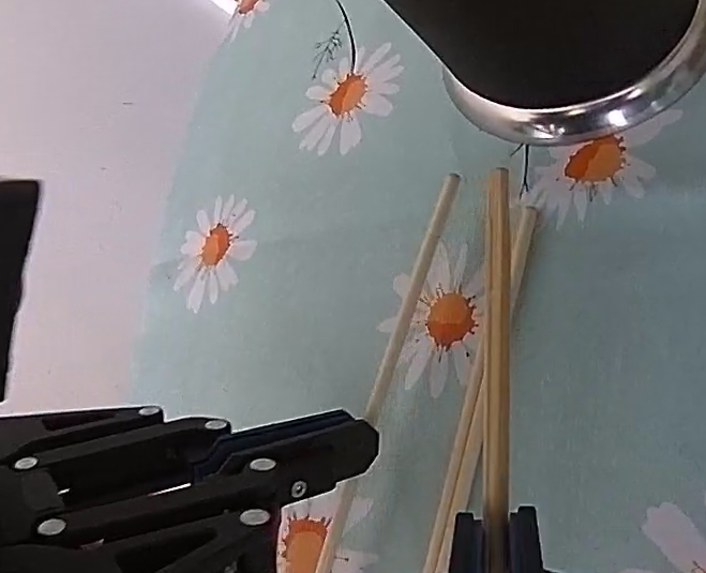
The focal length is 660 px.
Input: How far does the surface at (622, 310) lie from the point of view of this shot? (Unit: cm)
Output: 19.2 centimetres
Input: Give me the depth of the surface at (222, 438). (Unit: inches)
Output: 7.9 inches
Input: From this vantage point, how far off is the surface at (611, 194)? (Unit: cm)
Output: 20.6 centimetres
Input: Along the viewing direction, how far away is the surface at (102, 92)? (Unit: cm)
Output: 148.1 centimetres
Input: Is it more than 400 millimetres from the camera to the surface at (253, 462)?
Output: no
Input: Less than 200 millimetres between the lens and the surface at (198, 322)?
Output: no
